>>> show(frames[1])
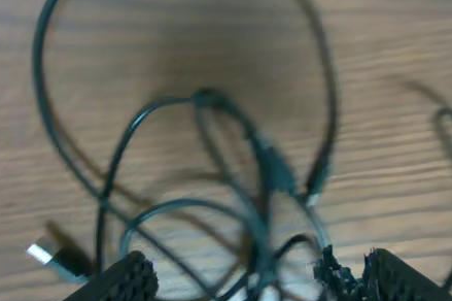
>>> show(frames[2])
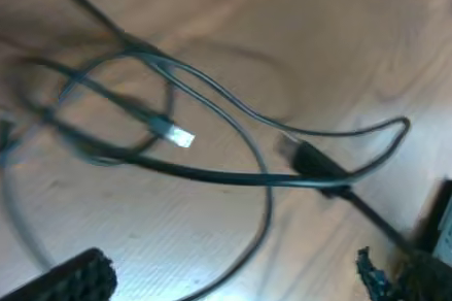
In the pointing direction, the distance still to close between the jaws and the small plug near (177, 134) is 18.4 centimetres.
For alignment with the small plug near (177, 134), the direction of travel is left.
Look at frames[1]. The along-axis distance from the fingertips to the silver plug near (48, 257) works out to 7.2 centimetres.
